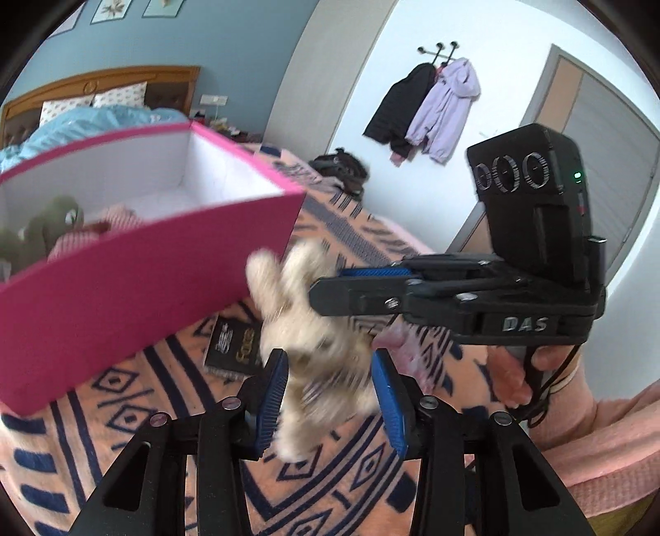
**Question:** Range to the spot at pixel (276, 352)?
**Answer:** around 10.5 centimetres

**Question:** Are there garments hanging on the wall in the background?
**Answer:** Yes, garments are hanging from hooks on the wall in the background.

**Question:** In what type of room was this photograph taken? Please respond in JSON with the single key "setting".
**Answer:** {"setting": "bedroom"}

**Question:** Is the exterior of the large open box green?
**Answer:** No, the exterior of the large open box is pink.

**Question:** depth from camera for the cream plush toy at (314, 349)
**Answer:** around 12.2 centimetres

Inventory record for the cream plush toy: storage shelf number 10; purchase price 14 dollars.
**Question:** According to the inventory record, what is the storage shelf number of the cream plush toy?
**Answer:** The storage shelf number of the cream plush toy is 10.

